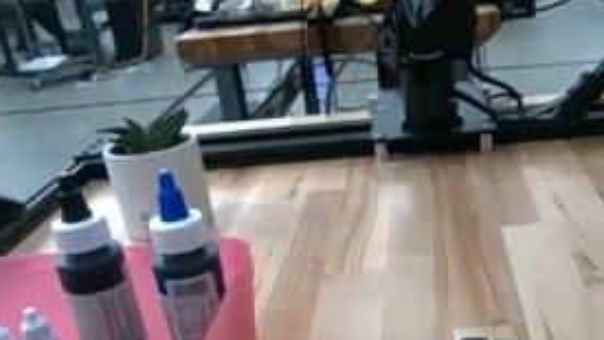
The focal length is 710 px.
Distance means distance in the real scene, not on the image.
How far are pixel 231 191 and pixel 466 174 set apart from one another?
9.14 inches

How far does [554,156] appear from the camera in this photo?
0.695 m

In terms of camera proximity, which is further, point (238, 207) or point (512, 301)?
point (238, 207)

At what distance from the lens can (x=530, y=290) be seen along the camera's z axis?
1.496 ft

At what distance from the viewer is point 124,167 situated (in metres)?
0.617

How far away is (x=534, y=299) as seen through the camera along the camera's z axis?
0.443 m

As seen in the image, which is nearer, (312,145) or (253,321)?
(253,321)

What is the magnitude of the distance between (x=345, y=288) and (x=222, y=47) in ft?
4.675

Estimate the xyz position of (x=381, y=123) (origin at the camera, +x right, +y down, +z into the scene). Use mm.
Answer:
(89, -50, 786)

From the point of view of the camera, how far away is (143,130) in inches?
25.10

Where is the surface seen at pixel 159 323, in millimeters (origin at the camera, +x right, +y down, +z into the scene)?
(-86, 96, 455)

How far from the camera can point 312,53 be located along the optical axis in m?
1.890

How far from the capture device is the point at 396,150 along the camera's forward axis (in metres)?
0.760

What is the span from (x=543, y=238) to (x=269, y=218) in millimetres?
247

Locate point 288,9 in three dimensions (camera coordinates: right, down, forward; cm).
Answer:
(-2.4, -43.4, 205.1)

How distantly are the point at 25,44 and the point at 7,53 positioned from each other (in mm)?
121

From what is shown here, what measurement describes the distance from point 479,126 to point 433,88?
64 millimetres

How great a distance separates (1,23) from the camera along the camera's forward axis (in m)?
4.719

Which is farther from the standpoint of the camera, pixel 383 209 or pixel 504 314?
pixel 383 209

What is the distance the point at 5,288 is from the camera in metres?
0.460

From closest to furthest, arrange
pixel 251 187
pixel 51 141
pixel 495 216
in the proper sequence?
pixel 495 216 < pixel 251 187 < pixel 51 141

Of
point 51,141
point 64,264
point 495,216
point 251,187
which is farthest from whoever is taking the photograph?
point 51,141

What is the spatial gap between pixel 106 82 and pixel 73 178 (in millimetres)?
3988
